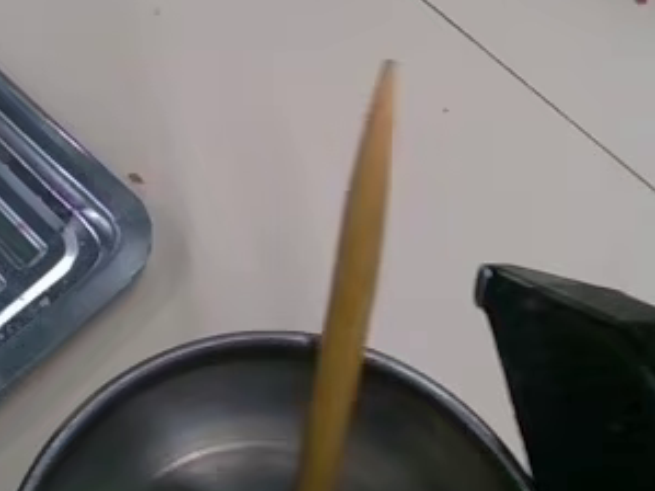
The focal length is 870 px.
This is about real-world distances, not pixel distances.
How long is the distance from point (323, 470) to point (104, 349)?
0.097 m

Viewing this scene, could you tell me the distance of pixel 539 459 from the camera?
0.094 m

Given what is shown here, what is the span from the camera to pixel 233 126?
245 mm

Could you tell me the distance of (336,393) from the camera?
0.383ft

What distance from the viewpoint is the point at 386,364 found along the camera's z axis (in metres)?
0.141

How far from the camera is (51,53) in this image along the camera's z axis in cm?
24.8

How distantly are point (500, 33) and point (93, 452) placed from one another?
0.188 m

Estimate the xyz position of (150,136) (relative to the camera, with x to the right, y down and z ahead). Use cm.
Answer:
(-4.9, -3.0, 23.7)

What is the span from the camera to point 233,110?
0.248 meters

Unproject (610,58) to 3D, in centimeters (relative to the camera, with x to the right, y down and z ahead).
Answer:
(8.1, -5.5, 27.0)

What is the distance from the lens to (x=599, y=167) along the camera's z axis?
25.1 cm

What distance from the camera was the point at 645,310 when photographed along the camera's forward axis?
0.086 meters

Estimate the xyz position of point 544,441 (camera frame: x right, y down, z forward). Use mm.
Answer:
(21, 20, 93)

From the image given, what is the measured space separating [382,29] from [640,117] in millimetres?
77

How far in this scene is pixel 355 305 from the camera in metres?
0.131
